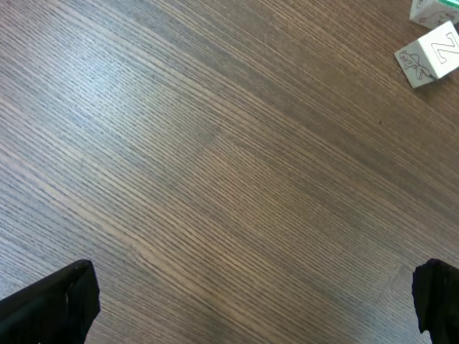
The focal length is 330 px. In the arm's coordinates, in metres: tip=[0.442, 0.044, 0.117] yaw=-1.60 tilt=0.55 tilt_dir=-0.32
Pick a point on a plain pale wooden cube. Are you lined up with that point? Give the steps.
Plain pale wooden cube: at (435, 54)
Going straight down, the gripper lands at: (226, 222)
Offset right in the image ≈ 0.137 m
Offset up in the image ≈ 0.114 m
Image right, in the arm's axes = (cos(yaw), sin(yaw)) = (cos(-1.60), sin(-1.60)) = (-0.029, -1.000)
Image up, in the arm's axes = (-sin(yaw), cos(yaw)) = (1.000, -0.029)
Move = offset right × image right + offset up × image up = 0.137 × (-0.029, -1.000) + 0.114 × (1.000, -0.029) = (0.110, -0.140) m
Target = tip + move = (0.442, 0.044) + (0.110, -0.140) = (0.552, -0.096) m
Distance to move = √(0.110² + (-0.140)²) = 0.178 m
Lined up (within 0.02 m)? 0.178 ≥ 0.02, so no
